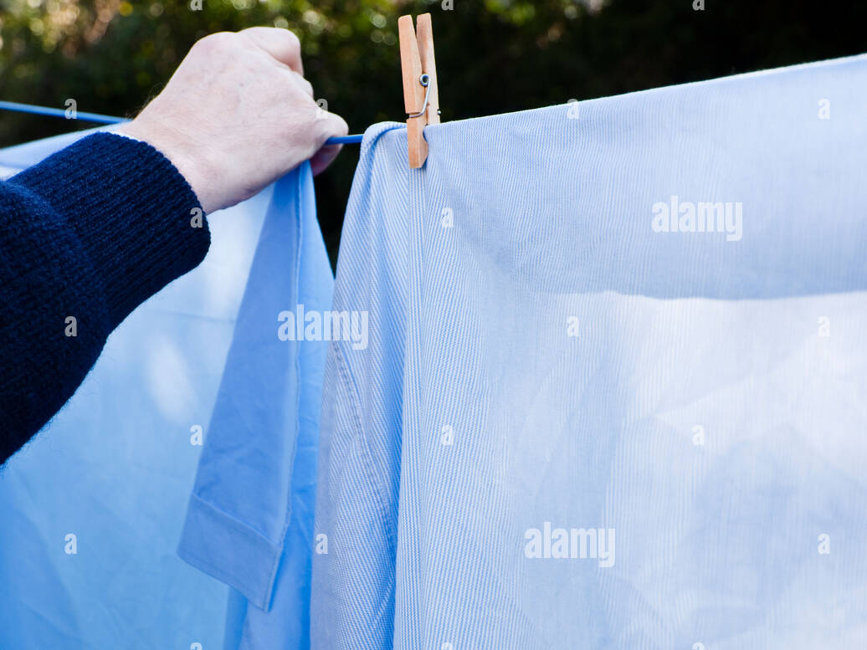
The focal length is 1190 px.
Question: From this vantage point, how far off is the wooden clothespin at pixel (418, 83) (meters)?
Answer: 0.571 meters

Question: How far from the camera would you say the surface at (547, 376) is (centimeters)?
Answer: 54.5 centimeters

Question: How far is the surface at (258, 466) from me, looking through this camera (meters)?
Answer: 0.632 meters

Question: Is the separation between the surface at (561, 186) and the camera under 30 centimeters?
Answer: no

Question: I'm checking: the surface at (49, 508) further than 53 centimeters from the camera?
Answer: yes

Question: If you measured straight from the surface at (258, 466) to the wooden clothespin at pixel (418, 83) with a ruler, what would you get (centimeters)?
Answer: 21.4 centimeters

